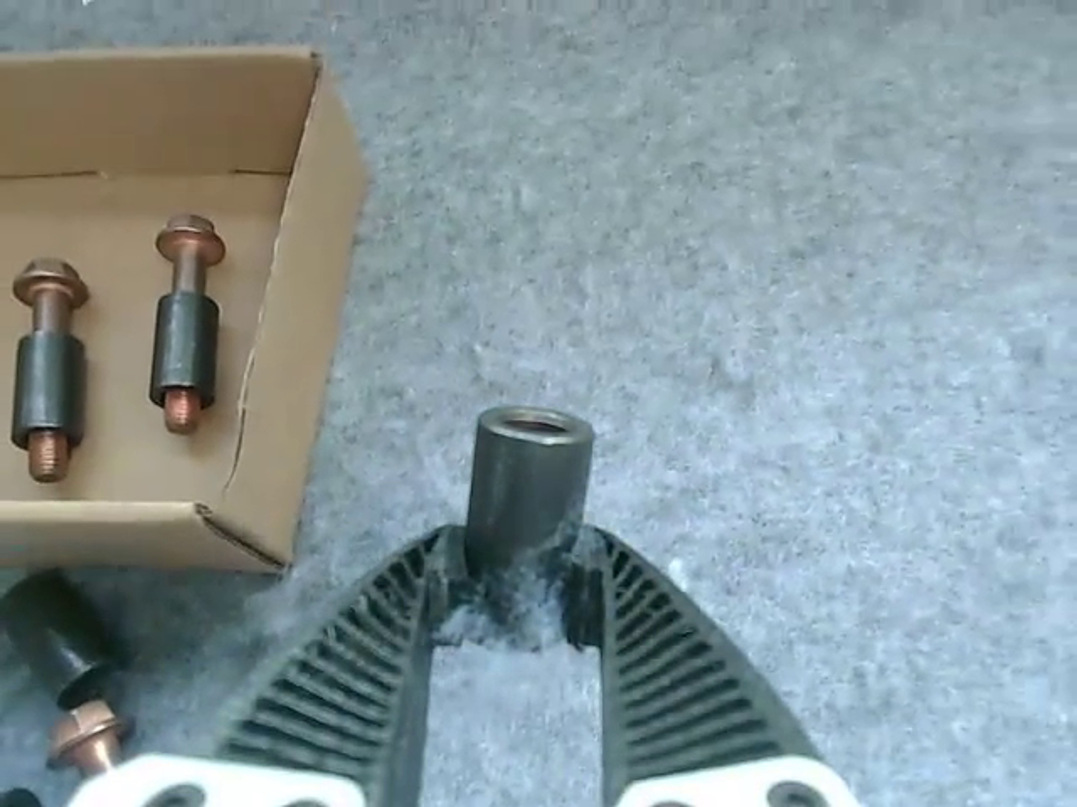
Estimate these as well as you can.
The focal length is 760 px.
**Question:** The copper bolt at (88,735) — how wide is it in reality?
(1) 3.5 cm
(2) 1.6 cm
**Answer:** (2)

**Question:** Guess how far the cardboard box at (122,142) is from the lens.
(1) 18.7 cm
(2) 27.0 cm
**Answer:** (2)

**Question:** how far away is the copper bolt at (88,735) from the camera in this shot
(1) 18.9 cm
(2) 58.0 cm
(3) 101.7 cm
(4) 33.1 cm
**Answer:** (1)

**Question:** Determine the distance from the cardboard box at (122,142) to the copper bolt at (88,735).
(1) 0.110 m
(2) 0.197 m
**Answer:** (2)

